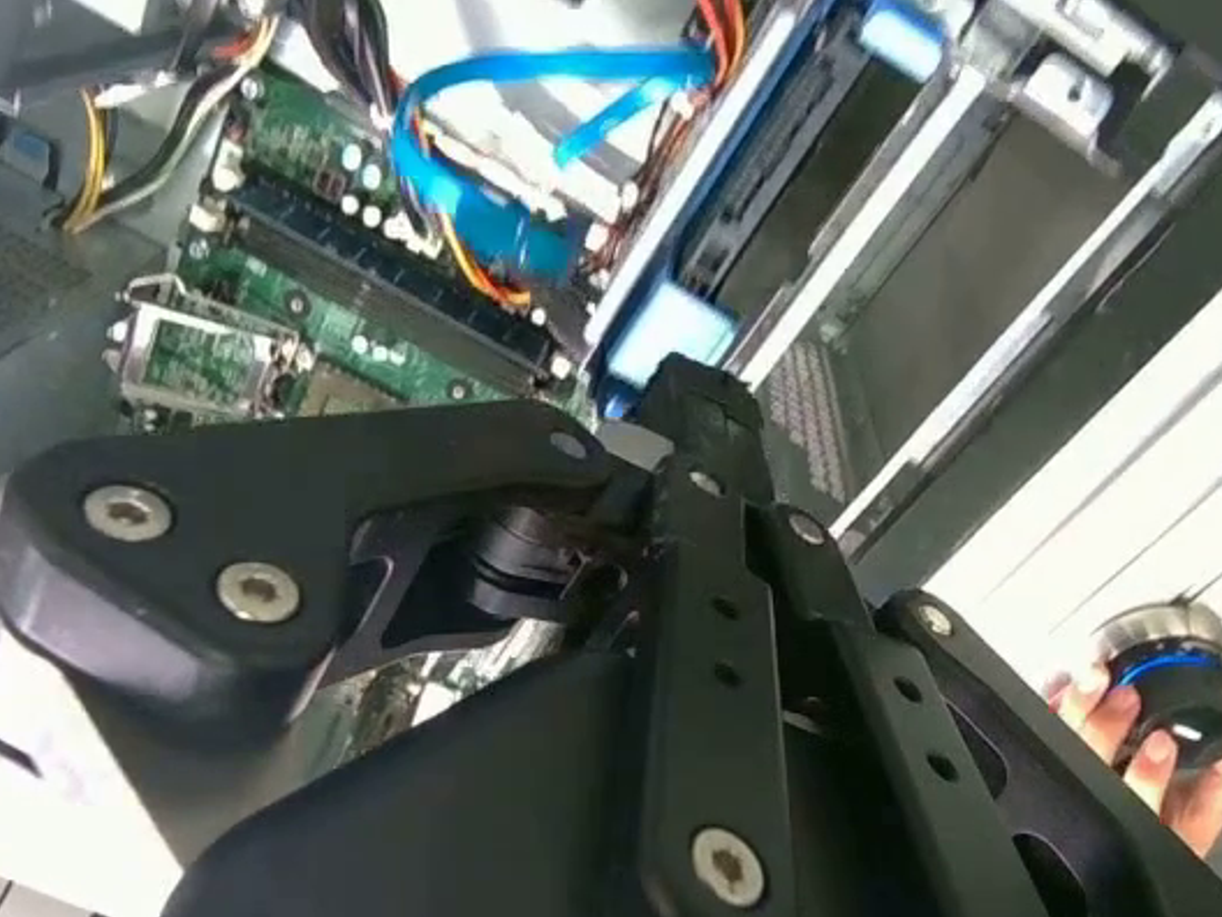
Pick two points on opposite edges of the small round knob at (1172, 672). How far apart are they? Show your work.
Physical size ≈ 8.1 cm
Opposite edges: (1161, 604), (1190, 775)
Apparent size = √((1190 - 1161)² + (775 - 604)²) = 173 px
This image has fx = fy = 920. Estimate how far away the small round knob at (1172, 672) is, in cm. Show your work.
Depth = focal length × physical size / apparent size = 920 × 8.1 / 173 = 43.1 cm
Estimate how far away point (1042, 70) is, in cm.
18.3
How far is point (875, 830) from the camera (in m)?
0.081
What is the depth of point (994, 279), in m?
0.269
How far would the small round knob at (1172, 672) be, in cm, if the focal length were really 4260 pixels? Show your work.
Depth = focal length × physical size / apparent size = 4260 × 8.1 / 173 = 199.5 cm
